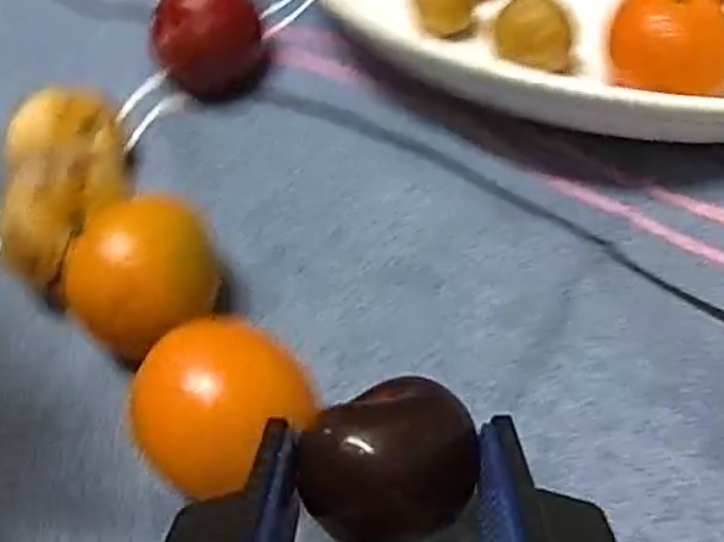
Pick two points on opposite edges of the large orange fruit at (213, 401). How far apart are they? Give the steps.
Real span ≈ 3.5 cm
Opposite edges: (149, 460), (278, 343)
Span in the image = √((278 - 149)² + (460 - 343)²) = 174 px
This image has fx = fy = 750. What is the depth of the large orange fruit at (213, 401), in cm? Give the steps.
Depth = focal length · real span / span in the image = 750 · 3.5 / 174 = 15.1 cm
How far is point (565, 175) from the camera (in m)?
0.220
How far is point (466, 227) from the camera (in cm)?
20.3
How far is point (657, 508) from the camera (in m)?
0.144
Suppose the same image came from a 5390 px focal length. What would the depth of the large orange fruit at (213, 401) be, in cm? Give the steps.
Depth = focal length · real span / span in the image = 5390 · 3.5 / 174 = 108.4 cm
